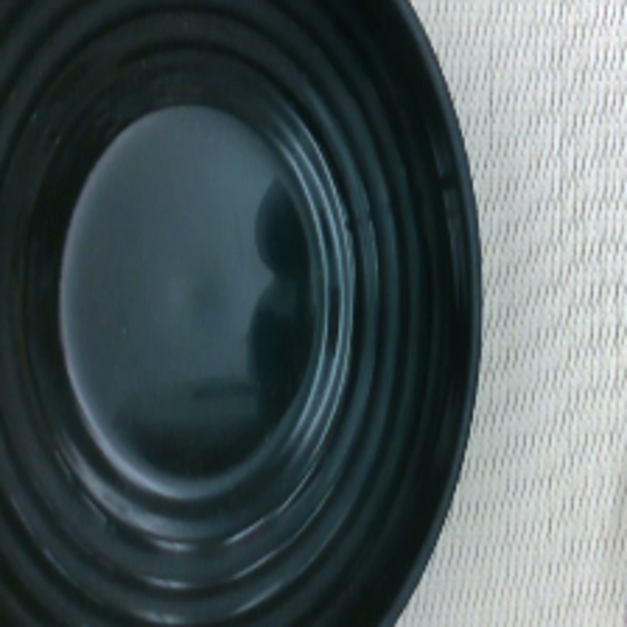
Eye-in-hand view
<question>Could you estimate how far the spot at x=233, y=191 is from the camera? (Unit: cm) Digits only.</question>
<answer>19.0</answer>
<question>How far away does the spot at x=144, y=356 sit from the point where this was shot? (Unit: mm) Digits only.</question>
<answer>190</answer>
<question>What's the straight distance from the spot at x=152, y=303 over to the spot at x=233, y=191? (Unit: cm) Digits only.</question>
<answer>3.0</answer>
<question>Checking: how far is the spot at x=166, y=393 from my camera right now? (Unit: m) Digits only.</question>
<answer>0.191</answer>
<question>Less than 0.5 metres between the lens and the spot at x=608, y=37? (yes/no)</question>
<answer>Yes.</answer>
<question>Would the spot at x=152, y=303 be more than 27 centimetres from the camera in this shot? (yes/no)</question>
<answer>No.</answer>
